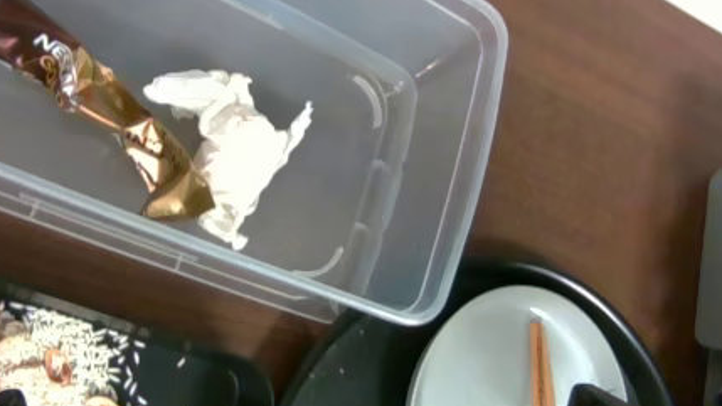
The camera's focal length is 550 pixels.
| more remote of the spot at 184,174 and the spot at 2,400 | The spot at 184,174 |
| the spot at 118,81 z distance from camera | 0.30m |
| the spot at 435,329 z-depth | 0.39m |
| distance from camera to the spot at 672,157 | 0.53m |
